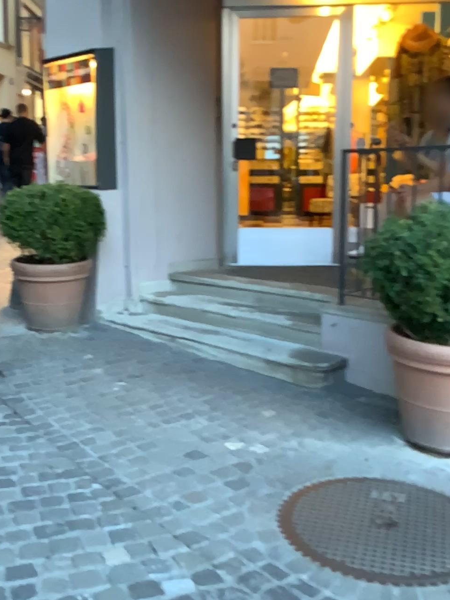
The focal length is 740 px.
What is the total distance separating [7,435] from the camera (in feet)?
10.5

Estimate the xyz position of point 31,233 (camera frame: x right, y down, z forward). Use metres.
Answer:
(-1.25, -0.43, 4.74)

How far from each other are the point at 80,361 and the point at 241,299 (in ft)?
3.69

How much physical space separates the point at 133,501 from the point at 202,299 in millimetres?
2427

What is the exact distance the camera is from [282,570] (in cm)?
225

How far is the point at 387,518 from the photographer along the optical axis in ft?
8.48

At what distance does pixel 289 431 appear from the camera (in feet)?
11.0

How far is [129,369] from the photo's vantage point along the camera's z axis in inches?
166

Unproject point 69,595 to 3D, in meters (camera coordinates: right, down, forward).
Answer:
(-0.43, 0.82, 2.07)

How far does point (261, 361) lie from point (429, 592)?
2185 mm

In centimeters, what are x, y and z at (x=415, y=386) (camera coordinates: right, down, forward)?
(79, 36, 310)

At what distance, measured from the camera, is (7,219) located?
15.6 ft

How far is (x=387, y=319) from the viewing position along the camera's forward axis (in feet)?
10.6

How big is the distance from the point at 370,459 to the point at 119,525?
1.13 m

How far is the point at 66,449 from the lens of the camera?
307cm

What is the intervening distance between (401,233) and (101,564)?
1679mm

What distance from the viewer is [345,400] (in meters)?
3.77
